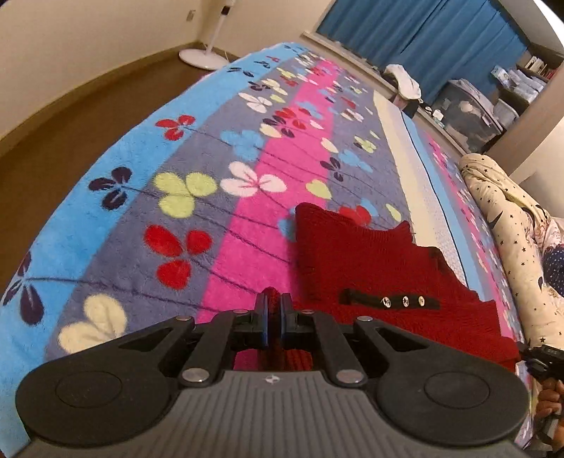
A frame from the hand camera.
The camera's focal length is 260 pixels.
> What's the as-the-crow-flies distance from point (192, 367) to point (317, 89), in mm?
~823 mm
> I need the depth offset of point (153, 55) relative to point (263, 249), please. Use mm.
~997 mm
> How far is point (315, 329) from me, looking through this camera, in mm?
~88 mm
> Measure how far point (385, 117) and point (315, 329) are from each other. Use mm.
~1119 mm
